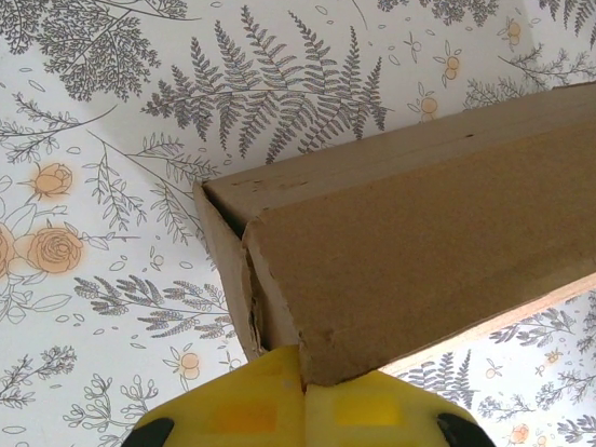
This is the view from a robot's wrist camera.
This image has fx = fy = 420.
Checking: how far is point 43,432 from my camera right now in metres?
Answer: 0.245 m.
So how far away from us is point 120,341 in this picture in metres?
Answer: 0.253 m.
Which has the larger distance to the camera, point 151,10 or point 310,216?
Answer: Point 151,10.
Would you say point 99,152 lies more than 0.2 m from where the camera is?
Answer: Yes.
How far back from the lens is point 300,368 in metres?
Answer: 0.080 m.
